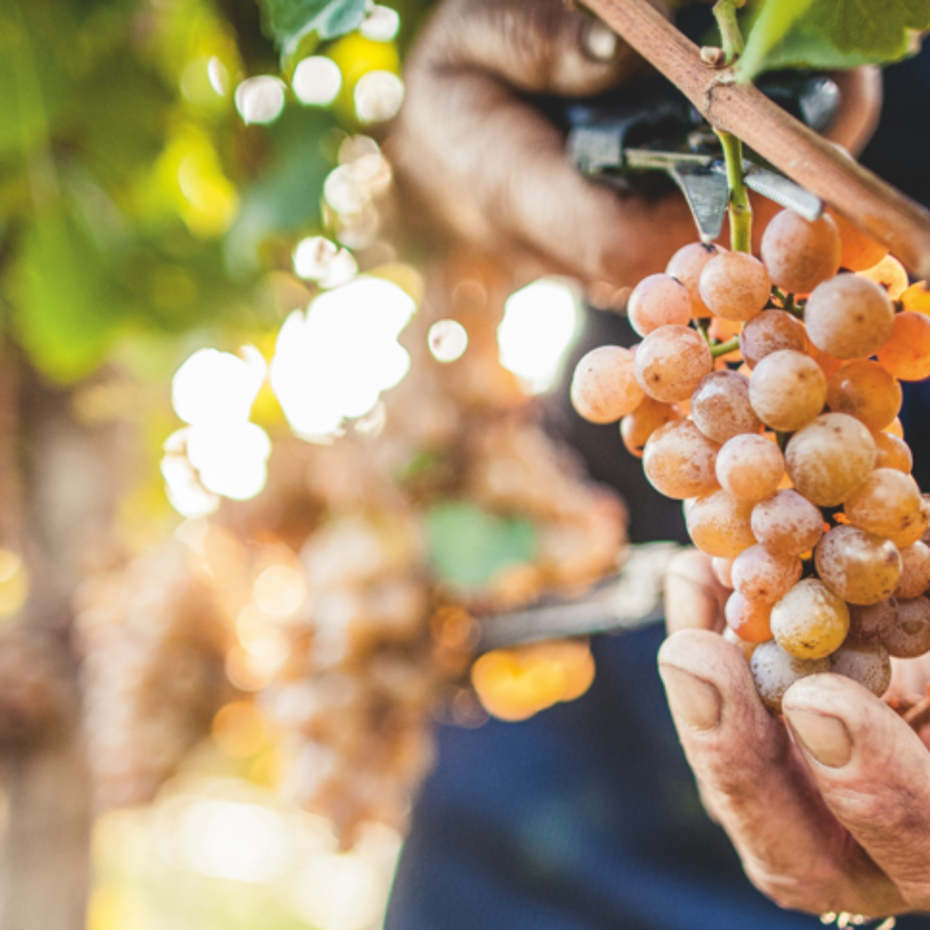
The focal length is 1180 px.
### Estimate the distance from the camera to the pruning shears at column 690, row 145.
23.2 cm.

